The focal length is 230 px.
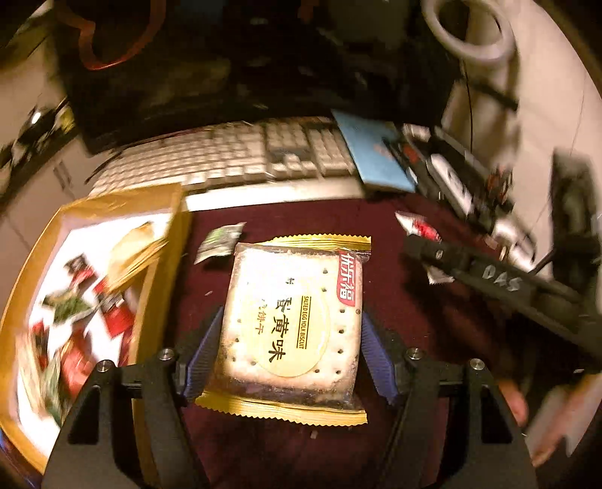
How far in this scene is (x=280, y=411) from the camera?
87 millimetres

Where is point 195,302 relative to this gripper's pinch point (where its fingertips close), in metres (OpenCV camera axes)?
(-0.080, 0.012, 0.052)

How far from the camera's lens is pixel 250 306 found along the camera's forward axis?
0.354 ft

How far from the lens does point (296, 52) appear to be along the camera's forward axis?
250 mm

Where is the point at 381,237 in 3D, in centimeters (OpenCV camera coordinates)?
(9.8, -1.0, 23.5)

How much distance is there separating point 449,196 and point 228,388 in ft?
1.05

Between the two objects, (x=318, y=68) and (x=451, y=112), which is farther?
(x=451, y=112)

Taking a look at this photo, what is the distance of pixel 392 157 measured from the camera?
308mm

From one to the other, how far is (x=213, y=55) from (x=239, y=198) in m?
0.23

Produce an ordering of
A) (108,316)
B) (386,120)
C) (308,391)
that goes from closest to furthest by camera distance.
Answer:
(308,391) < (108,316) < (386,120)

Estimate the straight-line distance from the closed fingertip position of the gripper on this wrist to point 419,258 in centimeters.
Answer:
9.9

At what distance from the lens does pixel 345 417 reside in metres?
0.08

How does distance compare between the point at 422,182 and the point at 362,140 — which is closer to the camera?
the point at 422,182

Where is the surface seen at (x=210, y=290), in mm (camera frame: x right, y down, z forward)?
(-69, 37, 191)

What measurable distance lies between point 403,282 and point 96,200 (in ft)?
1.24

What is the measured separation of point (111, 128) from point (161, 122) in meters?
0.11

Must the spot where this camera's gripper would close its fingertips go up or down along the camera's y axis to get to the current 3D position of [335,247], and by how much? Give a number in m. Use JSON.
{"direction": "up", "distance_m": 0.035}

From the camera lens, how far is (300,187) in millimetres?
286

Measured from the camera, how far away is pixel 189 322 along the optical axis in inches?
6.67

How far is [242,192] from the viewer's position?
278 millimetres

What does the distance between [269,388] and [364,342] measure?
48mm

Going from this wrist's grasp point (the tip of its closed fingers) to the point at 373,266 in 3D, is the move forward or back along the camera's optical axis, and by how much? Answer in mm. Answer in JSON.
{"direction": "forward", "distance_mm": 79}

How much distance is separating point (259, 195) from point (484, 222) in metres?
0.28

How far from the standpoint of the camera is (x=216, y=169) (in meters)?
0.28

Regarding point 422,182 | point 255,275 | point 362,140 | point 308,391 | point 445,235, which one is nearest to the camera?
point 308,391

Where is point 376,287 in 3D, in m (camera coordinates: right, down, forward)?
(0.077, 0.035, 0.194)

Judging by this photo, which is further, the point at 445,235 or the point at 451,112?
the point at 451,112
